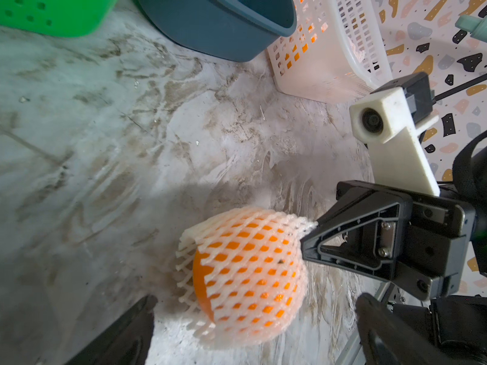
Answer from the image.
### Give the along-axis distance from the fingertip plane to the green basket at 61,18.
Roughly 7.1 cm ahead of the tips.

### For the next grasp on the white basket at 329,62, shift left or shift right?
I'd say right.

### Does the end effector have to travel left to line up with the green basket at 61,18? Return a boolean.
true

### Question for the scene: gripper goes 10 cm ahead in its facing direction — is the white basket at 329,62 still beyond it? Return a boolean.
true

